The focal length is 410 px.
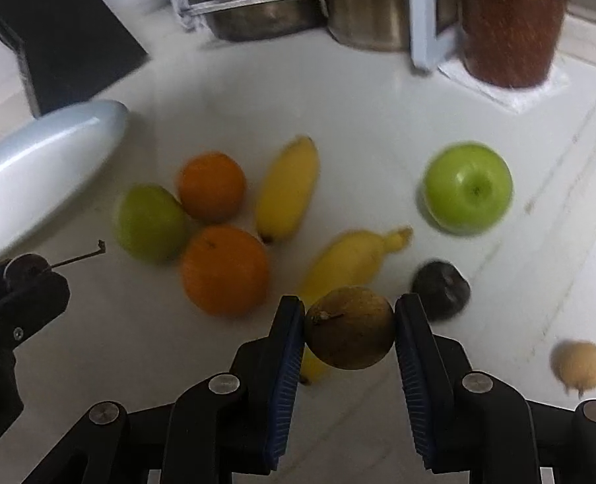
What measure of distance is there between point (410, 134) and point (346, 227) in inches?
4.08

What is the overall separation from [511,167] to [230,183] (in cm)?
19.0

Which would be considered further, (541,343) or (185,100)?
(185,100)

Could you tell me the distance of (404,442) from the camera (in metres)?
0.158

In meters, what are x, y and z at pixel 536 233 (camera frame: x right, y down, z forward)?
(0.140, -0.002, 0.211)

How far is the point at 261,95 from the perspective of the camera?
0.369 m

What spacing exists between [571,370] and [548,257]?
76 mm

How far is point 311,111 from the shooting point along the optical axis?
334mm

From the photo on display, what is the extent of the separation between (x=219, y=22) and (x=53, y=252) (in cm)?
35.3

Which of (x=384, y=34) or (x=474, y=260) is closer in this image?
(x=474, y=260)

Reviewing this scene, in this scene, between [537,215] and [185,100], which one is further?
[185,100]

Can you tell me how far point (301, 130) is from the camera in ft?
1.043

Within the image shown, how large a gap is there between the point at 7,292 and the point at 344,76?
0.338 metres

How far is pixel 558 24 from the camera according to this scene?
251 millimetres

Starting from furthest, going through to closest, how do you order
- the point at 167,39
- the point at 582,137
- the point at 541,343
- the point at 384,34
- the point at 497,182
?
the point at 167,39
the point at 384,34
the point at 582,137
the point at 497,182
the point at 541,343

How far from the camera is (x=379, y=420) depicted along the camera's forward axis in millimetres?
167

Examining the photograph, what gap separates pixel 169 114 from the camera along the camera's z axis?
14.91 inches

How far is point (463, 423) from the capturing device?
0.223ft

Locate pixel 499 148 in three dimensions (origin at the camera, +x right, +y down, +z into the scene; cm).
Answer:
(14.5, -6.6, 26.4)

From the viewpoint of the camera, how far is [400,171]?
10.50 inches

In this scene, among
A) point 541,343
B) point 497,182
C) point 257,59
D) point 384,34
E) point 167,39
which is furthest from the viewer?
point 167,39

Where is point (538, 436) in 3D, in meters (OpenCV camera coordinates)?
(0.044, 0.039, 0.062)

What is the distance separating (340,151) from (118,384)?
8.50 inches
